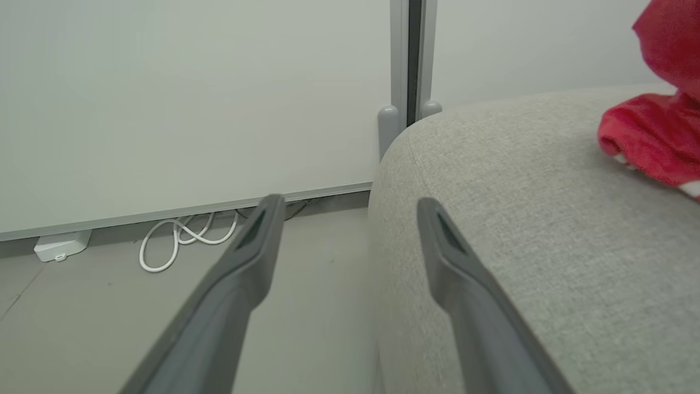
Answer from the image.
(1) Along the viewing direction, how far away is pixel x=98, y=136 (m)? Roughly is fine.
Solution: Somewhere near 0.58 m.
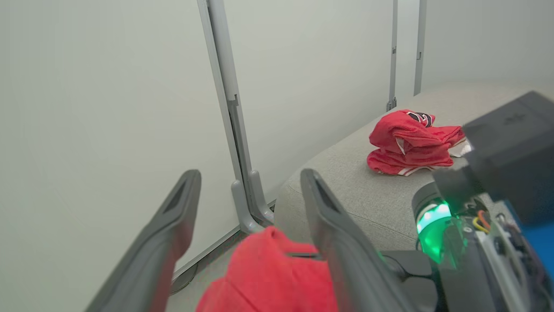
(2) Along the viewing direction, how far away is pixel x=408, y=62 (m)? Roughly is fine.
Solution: Somewhere near 1.47 m.
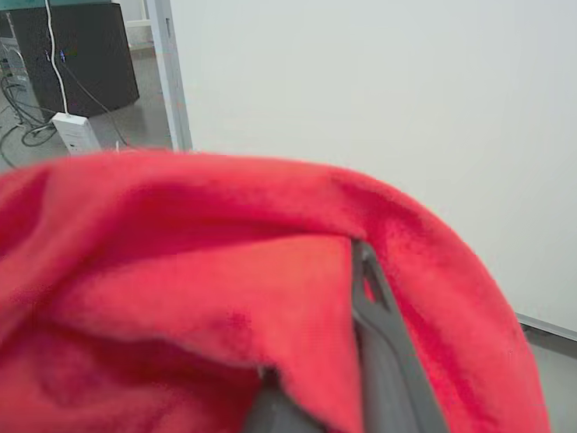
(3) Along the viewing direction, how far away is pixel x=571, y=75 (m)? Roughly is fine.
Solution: Somewhere near 0.45 m.
